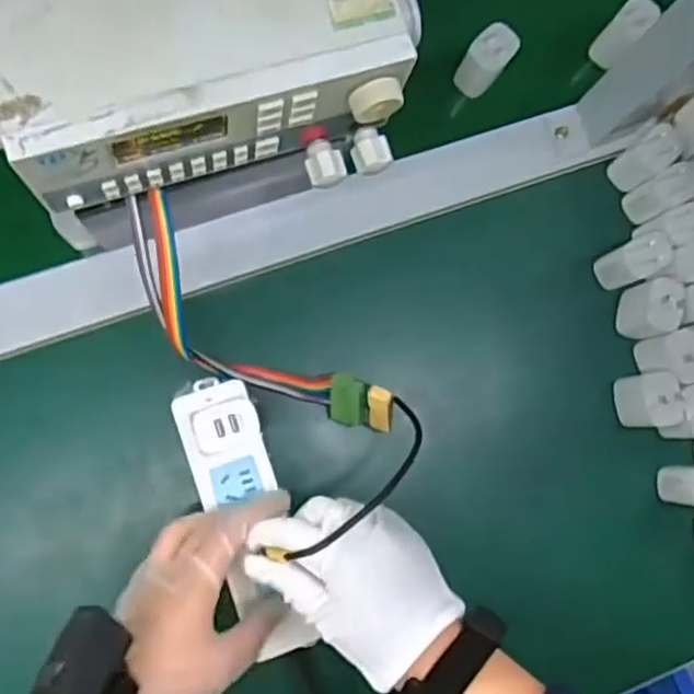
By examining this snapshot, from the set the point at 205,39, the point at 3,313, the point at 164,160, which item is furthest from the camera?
the point at 3,313

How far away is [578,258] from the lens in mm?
605

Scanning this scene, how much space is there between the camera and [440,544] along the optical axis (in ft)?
1.824

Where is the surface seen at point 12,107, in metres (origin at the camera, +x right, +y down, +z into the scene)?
(-0.161, -0.115, 0.354)

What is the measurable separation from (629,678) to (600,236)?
342 millimetres

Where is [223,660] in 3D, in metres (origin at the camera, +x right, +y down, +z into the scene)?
(-0.071, 0.180, 0.421)

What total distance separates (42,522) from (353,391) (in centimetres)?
25.3

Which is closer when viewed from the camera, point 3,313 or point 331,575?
point 331,575

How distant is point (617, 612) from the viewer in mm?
556

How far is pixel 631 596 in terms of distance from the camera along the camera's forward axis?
0.562m

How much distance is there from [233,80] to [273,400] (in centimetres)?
24.9

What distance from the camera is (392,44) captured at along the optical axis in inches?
15.35

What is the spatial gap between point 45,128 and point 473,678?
36.2cm

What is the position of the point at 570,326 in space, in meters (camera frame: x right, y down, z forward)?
(0.183, -0.017, 0.600)

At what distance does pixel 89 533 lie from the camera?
544 millimetres

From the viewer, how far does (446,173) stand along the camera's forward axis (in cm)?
60.8

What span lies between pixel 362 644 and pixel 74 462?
0.873 ft

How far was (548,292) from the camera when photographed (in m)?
0.604

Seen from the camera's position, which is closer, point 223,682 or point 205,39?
point 205,39

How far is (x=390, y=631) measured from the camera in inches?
15.93

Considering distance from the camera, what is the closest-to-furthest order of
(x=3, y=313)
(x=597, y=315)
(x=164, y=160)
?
(x=164, y=160) → (x=3, y=313) → (x=597, y=315)

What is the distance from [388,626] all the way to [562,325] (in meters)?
0.303

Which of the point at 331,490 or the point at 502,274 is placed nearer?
the point at 331,490
